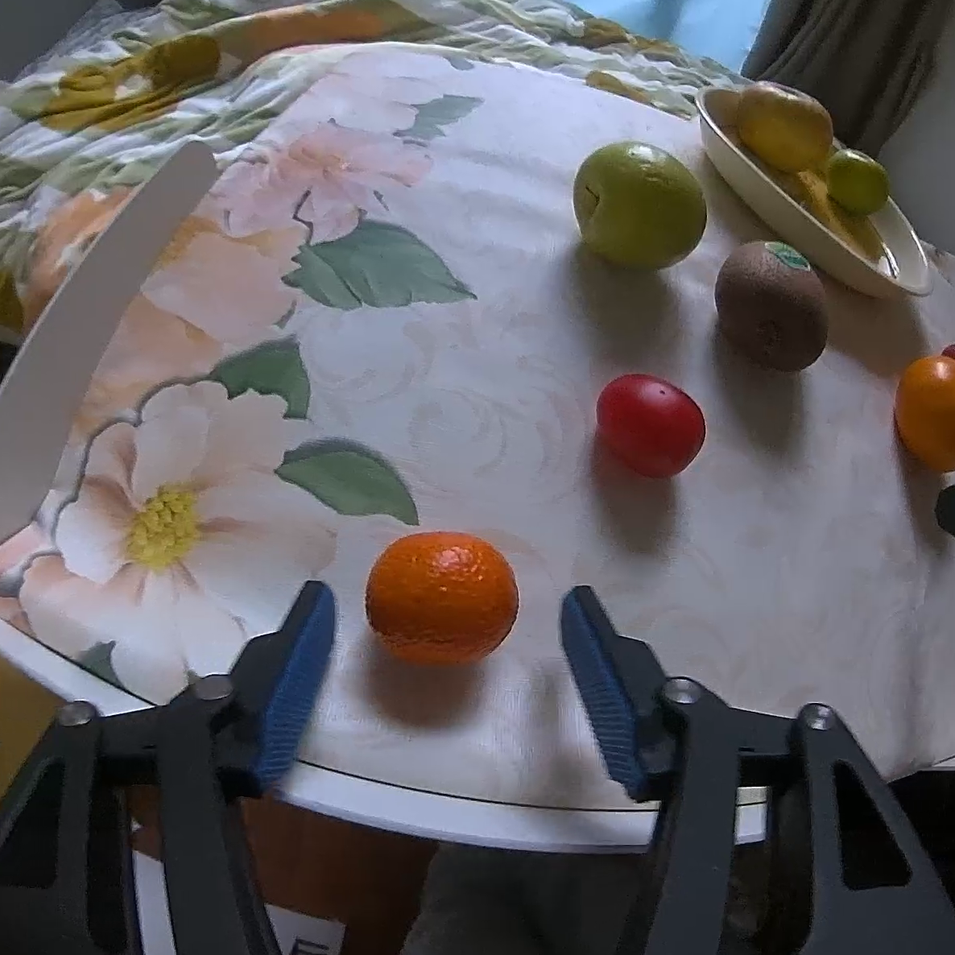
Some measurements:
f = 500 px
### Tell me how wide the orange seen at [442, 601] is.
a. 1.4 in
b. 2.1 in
a. 1.4 in

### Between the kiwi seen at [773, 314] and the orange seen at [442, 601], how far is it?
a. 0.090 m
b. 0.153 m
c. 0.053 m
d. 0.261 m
b. 0.153 m

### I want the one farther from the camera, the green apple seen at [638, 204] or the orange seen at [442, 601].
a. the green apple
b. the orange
a. the green apple

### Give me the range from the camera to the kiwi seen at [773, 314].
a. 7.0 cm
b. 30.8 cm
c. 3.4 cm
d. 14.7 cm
d. 14.7 cm

